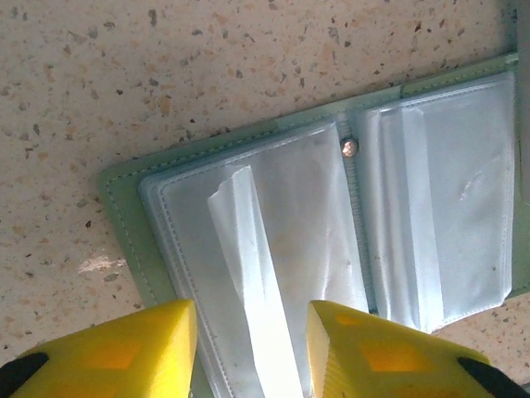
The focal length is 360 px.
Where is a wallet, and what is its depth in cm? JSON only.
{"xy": [416, 237], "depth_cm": 13.5}
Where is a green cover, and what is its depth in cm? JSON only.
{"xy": [119, 181], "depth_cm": 11.2}
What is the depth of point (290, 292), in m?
0.128
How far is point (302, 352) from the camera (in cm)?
13.6
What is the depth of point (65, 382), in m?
0.057
